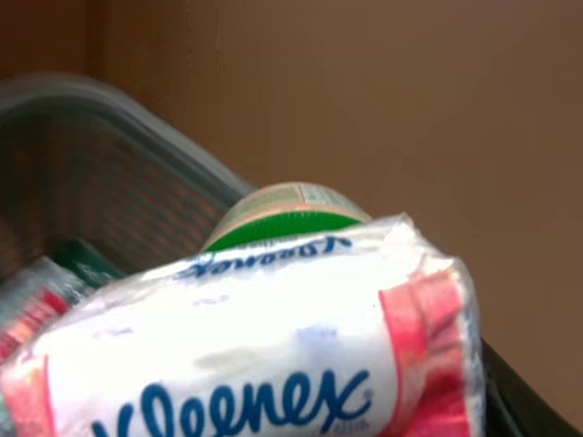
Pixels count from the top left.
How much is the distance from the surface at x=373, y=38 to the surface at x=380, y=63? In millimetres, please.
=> 29 millimetres.
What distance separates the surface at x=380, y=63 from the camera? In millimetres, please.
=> 456 millimetres.
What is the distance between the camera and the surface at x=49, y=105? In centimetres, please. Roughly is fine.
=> 36 centimetres.
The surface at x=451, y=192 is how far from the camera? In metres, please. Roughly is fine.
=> 0.51 metres.
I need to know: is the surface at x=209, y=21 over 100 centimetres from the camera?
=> No.
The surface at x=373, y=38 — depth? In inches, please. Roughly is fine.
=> 17 inches.
